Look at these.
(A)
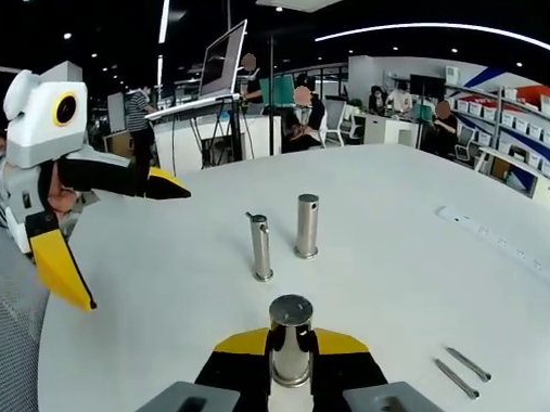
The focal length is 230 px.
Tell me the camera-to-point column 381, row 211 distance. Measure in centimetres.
I'd estimate 32.6 cm.

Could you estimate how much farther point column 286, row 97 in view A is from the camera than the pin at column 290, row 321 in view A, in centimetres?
Something like 158.3 cm.

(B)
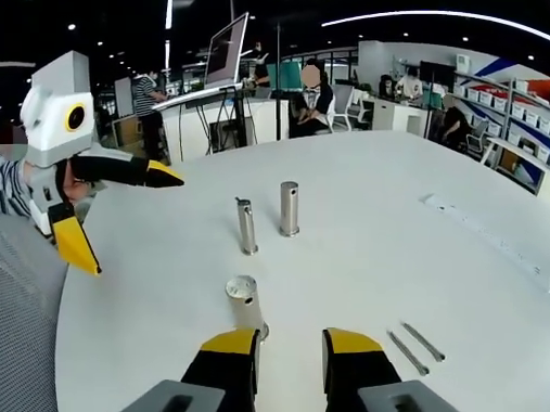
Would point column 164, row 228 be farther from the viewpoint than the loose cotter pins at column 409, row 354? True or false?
true

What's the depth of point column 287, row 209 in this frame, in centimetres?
It's about 25.7 cm away.

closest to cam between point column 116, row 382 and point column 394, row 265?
The closer one is point column 116, row 382.

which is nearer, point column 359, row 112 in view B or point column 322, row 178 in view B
Point column 322, row 178 in view B is closer to the camera.

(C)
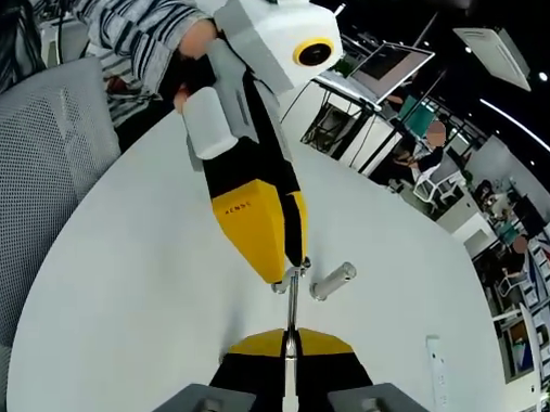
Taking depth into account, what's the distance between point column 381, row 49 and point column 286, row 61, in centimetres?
Roughly 82.0 cm.

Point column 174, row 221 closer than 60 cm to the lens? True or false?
true

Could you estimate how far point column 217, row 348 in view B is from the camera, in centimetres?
Maybe 8.0 cm.

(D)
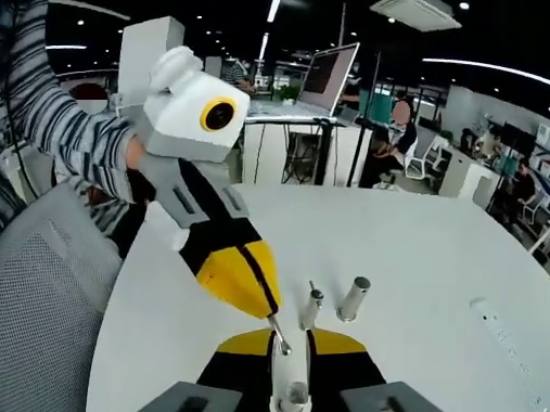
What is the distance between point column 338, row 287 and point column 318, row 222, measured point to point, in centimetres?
Just about 16.7 cm.

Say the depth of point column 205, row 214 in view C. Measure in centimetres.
Looks like 28.0 cm.

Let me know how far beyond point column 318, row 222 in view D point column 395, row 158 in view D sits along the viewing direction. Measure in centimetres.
About 167.5 cm.

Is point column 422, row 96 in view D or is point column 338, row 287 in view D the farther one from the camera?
Point column 422, row 96 in view D, it's more distant.

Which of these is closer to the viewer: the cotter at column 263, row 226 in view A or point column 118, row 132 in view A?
Closer: the cotter at column 263, row 226 in view A

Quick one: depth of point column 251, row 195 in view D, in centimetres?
52.2 cm or so.

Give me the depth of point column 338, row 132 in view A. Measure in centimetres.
240.1 cm or so.

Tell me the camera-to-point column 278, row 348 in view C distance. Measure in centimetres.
Estimated at 8.2 cm.

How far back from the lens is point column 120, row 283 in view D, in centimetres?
It's roughly 26.2 cm from the lens.

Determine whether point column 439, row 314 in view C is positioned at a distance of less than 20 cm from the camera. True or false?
false

